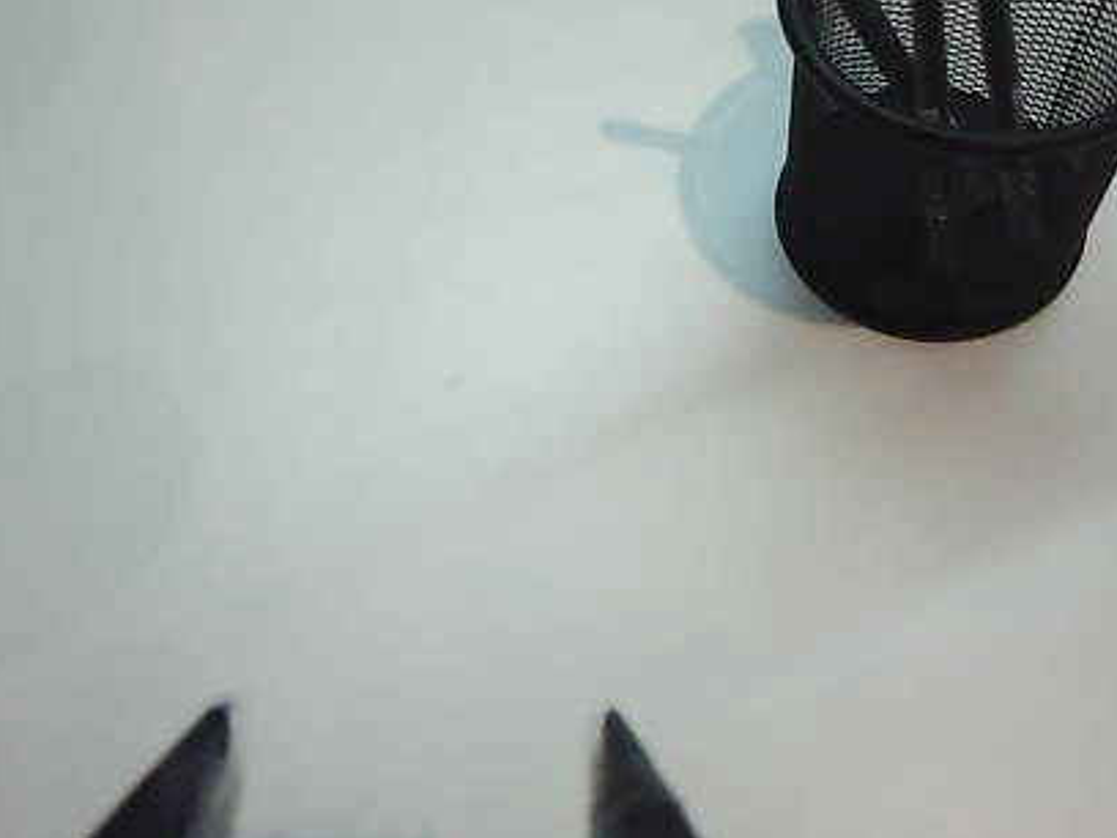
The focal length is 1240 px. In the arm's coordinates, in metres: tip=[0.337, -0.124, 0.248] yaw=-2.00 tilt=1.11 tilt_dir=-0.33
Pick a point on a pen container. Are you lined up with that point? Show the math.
Pen container: pixel (932, 225)
Spot straight below the gripper: below the picture
Error right in the picture ≈ 0.073 m
Error up in the picture ≈ 0.152 m
Picture right, in the arm's axes = (cos(yaw), sin(yaw)) = (cos(-2.00), sin(-2.00)) = (-0.416, -0.909)
Picture up, in the arm's axes = (-sin(yaw), cos(yaw)) = (0.909, -0.416)
Move = error right · picture right + error up · picture up = 0.073 · (-0.416, -0.909) + 0.152 · (0.909, -0.416) = (0.108, -0.130) m
New position = tip + move = (0.337, -0.124) + (0.108, -0.130) = (0.445, -0.254) m
Distance to move = √(0.108² + (-0.130)²) = 0.169 m
Lined up (within 0.02 m)? 0.169 ≥ 0.02, so no
